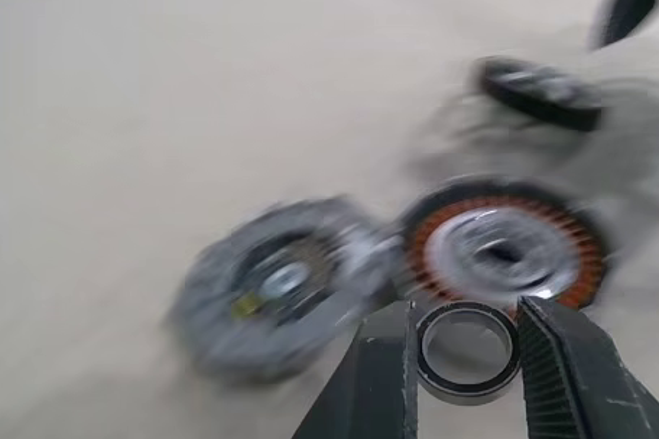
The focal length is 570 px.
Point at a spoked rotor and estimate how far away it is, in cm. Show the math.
Position in the image: (538, 90)
Edge pixels: (477, 72), (602, 113)
Size in pixels = √((602 − 477)² + (113 − 72)²) = 132 px
True size ≈ 7.5 cm
Depth = focal length × true size ÷ size in pixels = 570 × 7.5 ÷ 132 = 32.4 cm
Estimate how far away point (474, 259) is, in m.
0.233
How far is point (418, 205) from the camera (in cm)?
25.3
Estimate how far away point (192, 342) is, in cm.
22.0
